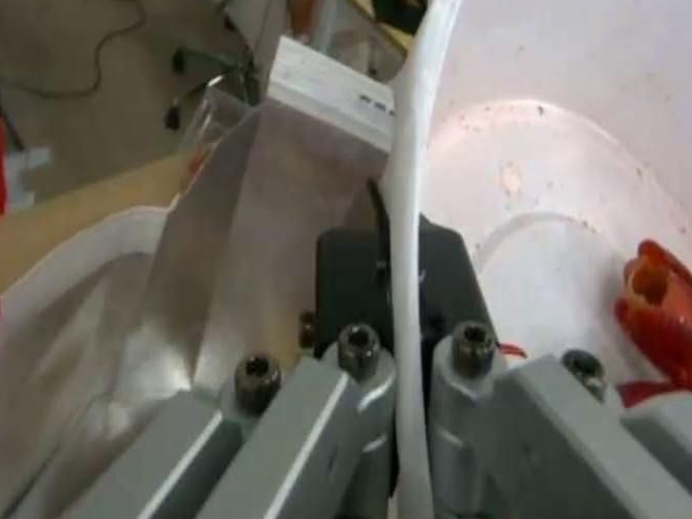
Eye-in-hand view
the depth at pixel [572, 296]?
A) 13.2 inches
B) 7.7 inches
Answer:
B
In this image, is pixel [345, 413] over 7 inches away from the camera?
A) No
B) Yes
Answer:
A
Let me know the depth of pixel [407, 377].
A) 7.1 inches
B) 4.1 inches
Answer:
B
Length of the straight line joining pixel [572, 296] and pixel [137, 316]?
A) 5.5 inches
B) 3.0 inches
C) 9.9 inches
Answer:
C
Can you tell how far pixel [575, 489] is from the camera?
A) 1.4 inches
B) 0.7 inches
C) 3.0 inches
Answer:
C
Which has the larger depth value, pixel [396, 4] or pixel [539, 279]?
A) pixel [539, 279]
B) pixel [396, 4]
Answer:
B
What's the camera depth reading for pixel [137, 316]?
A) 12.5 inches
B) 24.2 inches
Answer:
A
